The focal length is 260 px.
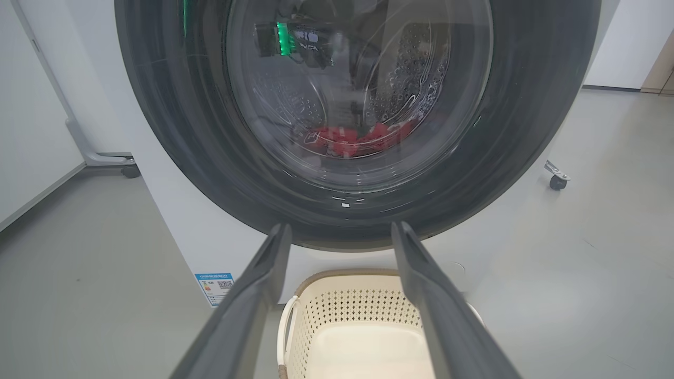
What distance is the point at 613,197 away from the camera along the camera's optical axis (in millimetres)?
877

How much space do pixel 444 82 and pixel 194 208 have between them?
371mm

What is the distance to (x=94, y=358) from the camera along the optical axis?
1.381 ft

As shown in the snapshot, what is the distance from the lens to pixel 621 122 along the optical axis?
1.576 metres

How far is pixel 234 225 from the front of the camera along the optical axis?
375 mm

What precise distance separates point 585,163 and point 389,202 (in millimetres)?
1277

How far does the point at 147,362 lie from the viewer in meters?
0.422

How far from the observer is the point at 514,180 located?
1.006 ft

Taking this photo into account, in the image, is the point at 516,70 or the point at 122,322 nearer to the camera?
the point at 516,70

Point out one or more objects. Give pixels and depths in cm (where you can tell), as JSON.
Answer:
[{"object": "clothes", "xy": [357, 142], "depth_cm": 39.5}, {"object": "drum", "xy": [416, 63]}]

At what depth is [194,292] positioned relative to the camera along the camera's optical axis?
1.759 feet

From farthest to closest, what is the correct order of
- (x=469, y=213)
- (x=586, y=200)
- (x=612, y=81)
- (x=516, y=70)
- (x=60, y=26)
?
(x=612, y=81)
(x=586, y=200)
(x=60, y=26)
(x=469, y=213)
(x=516, y=70)

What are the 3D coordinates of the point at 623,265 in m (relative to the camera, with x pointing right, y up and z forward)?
(0.738, -0.205, 0.621)

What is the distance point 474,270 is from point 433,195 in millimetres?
248

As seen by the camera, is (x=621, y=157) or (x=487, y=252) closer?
(x=487, y=252)

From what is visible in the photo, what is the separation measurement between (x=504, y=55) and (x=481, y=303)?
48.0 centimetres

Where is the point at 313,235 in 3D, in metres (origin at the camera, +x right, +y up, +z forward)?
(-0.029, -0.066, 0.341)

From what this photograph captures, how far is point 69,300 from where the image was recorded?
1.669 feet
